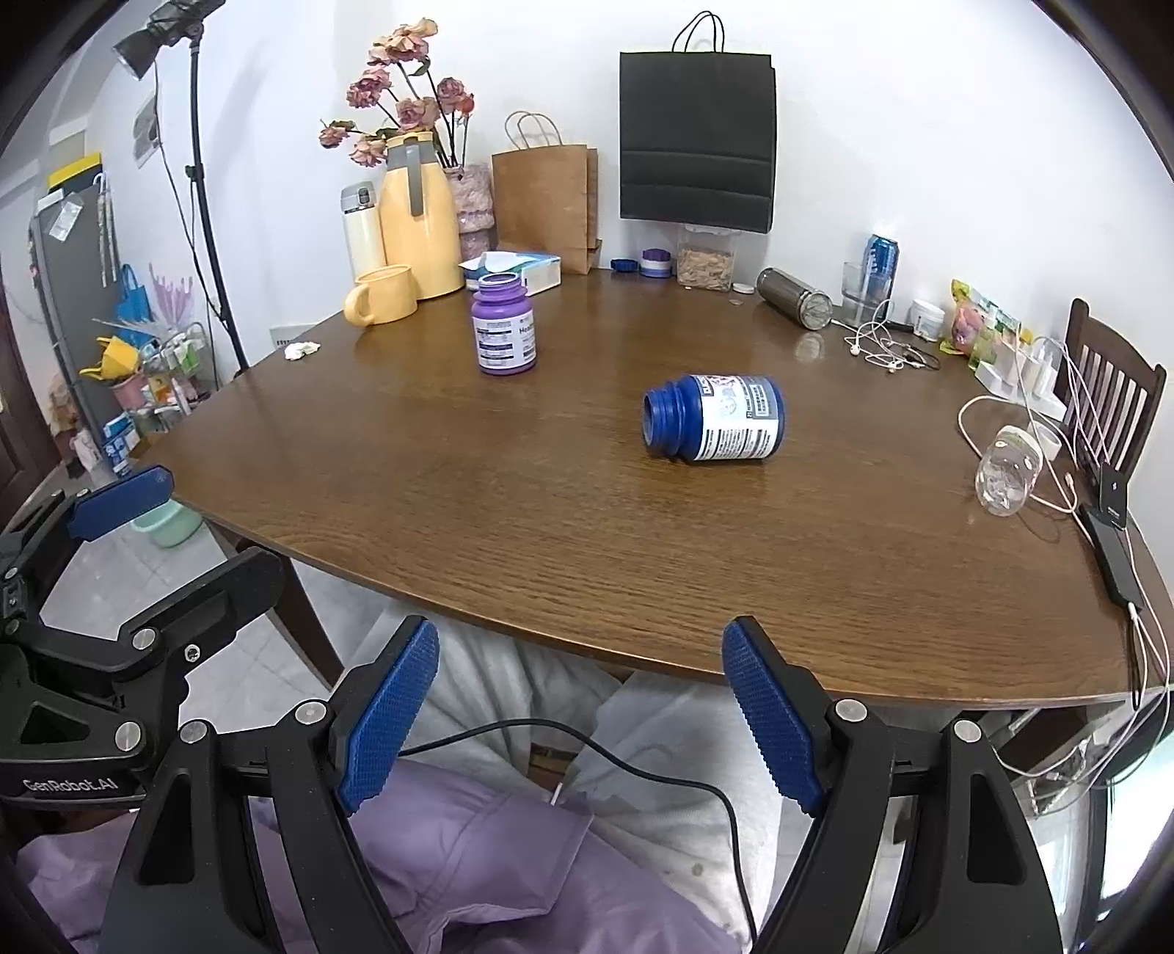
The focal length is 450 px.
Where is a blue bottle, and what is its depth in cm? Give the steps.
Pixel: (703, 415)
Edges: (713, 375), (713, 459)
Span in pixels = 459 - 375 = 84 px
True span ≈ 6.0 cm
Distance = focal length · true span / span in pixels = 450 · 6.0 / 84 = 32.1 cm
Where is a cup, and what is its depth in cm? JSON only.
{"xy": [385, 296], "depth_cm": 58.8}
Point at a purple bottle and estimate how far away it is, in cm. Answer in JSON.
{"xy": [503, 316], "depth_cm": 40.4}
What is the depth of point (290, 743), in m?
0.06
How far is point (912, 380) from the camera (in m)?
0.47
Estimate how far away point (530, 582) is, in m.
0.26
